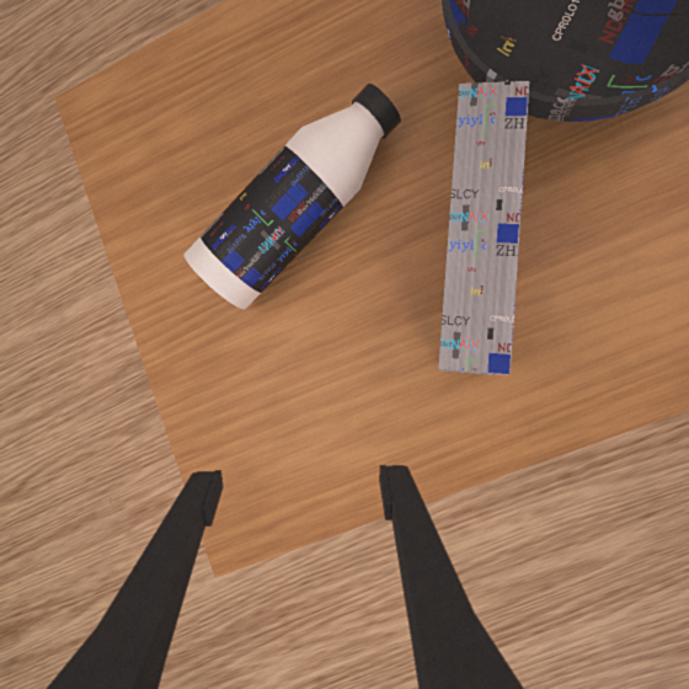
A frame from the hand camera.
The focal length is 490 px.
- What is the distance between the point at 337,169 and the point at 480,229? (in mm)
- 99 millimetres.
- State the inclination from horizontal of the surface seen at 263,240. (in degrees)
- 35 degrees.
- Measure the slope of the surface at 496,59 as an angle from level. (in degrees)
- 31 degrees.
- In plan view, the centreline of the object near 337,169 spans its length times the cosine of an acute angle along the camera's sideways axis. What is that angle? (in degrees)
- 44 degrees.
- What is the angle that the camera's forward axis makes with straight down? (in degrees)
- 12 degrees.
